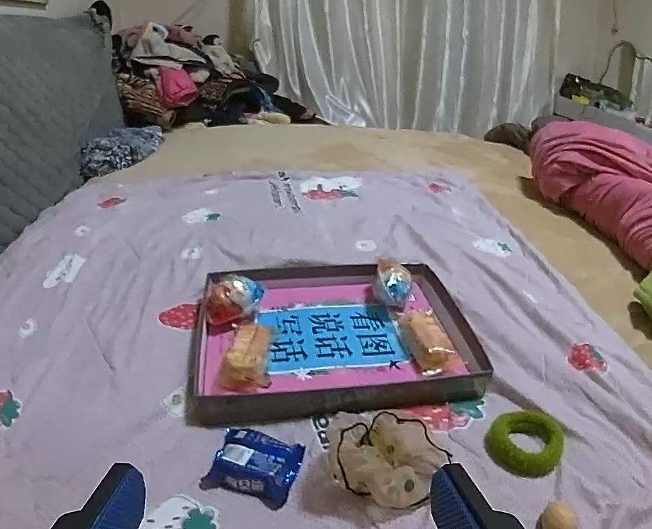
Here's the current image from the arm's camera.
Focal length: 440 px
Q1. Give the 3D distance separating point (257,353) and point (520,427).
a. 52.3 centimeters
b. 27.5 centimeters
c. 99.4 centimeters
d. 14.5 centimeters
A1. b. 27.5 centimeters

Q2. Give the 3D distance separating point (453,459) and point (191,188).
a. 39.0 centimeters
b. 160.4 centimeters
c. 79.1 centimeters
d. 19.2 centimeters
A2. c. 79.1 centimeters

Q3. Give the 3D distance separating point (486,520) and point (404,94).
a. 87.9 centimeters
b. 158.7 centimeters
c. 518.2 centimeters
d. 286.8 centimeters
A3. d. 286.8 centimeters

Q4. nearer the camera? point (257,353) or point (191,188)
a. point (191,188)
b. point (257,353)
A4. b. point (257,353)

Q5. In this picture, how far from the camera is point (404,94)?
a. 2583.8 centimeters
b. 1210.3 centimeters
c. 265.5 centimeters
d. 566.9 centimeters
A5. c. 265.5 centimeters

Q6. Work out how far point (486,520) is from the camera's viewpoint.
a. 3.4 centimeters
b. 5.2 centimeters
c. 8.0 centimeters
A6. c. 8.0 centimeters

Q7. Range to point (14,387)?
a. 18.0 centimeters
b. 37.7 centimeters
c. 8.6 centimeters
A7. b. 37.7 centimeters

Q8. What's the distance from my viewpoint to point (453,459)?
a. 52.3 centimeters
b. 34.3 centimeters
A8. b. 34.3 centimeters

